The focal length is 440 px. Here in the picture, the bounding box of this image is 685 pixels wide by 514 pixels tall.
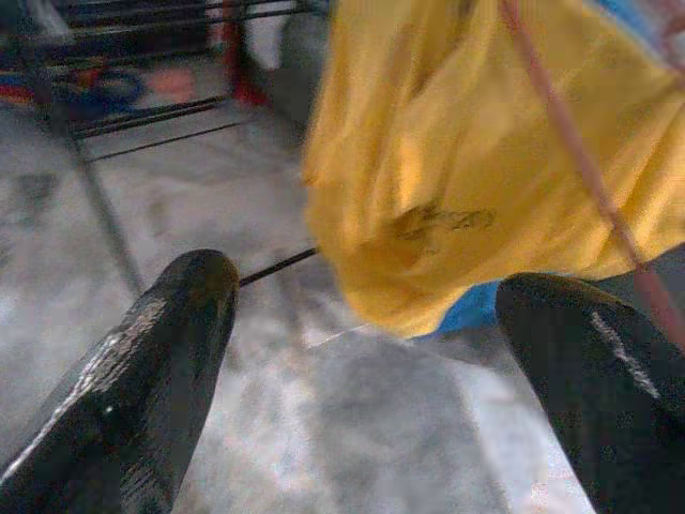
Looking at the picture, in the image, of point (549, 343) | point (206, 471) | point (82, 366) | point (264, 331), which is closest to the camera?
point (82, 366)

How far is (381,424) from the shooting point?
85.2 centimetres

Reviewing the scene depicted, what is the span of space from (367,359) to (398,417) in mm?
135

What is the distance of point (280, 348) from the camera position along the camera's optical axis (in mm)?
925

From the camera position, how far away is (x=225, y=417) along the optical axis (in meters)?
0.816

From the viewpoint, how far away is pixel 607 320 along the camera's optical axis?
0.229 feet

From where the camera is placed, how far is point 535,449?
0.866m

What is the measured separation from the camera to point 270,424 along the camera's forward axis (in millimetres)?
820

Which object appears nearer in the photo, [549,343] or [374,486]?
[549,343]

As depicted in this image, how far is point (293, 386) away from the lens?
875 millimetres

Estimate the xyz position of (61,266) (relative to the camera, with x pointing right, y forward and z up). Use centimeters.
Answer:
(-63.8, 97.3, -2.1)

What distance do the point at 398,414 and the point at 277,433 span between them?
0.239m

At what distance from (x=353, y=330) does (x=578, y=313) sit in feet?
3.016

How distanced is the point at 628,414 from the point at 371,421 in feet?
2.774

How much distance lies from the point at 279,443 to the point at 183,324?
80.9 centimetres

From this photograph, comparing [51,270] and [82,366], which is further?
[51,270]

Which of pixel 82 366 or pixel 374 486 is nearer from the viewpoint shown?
pixel 82 366

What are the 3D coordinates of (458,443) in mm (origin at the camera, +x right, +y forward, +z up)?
(217, 851, -365)

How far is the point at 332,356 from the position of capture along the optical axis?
93.2 centimetres

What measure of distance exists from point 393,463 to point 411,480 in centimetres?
4.2

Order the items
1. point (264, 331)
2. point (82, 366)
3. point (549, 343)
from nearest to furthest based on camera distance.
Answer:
point (82, 366) < point (549, 343) < point (264, 331)

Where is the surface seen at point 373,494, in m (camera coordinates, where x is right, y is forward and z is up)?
(0.045, 0.769, -0.419)

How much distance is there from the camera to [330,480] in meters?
0.773
